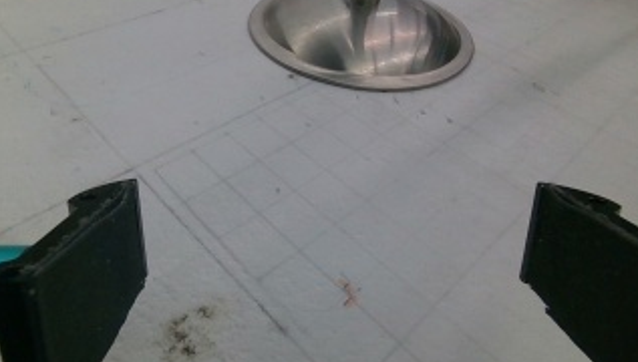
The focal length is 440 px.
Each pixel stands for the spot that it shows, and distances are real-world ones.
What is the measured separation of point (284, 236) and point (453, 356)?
0.236 feet

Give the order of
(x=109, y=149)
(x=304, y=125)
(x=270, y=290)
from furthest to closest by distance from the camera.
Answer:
1. (x=304, y=125)
2. (x=109, y=149)
3. (x=270, y=290)

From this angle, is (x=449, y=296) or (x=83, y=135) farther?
(x=83, y=135)

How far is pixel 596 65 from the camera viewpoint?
0.997ft

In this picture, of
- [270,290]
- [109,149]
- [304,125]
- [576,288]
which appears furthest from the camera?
[304,125]

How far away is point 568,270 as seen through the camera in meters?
0.087

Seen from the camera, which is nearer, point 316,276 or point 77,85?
point 316,276

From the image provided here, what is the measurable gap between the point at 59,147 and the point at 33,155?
11 mm

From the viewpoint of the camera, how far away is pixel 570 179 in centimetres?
21.5

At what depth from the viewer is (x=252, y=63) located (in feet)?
0.845

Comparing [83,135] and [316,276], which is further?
[83,135]

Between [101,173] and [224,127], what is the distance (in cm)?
6.1

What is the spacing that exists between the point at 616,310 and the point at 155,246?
139 millimetres

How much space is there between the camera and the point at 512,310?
0.524 ft

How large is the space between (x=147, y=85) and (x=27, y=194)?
8.8cm

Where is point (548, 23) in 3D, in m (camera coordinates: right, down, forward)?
(0.175, -0.121, 0.345)

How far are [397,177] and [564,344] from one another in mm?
89

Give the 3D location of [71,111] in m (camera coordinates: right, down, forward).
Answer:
(-0.123, -0.035, 0.209)

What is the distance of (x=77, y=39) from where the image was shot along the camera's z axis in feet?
0.845

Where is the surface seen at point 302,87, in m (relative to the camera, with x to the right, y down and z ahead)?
(-0.009, -0.053, 0.245)

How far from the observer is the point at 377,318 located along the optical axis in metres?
0.151

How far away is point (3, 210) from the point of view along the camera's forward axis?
0.162 metres

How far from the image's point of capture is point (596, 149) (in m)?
0.235
